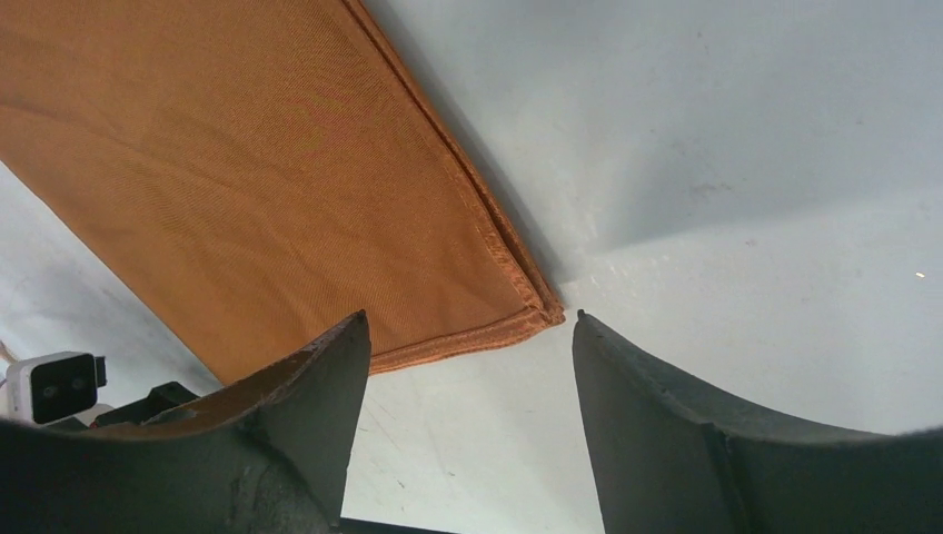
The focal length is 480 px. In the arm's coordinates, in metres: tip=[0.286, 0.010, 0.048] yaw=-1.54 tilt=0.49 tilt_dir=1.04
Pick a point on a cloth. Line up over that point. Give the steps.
Cloth: at (224, 134)
Spot straight below the gripper: (511, 258)
Gap right in the picture ≈ -0.131 m
Gap up in the picture ≈ 0.027 m
Picture right, in the arm's axes = (cos(yaw), sin(yaw)) = (cos(-1.54), sin(-1.54)) = (0.031, -1.000)
Picture up, in the arm's axes = (-sin(yaw), cos(yaw)) = (1.000, 0.031)
Move = gap right × picture right + gap up × picture up = -0.131 × (0.031, -1.000) + 0.027 × (1.000, 0.031) = (0.023, 0.132) m
New position = tip + move = (0.286, 0.010) + (0.023, 0.132) = (0.309, 0.142) m
Length of the move = √(0.023² + 0.132²) = 0.134 m
Lined up already (within 0.02 m)? 0.134 ≥ 0.02, so no
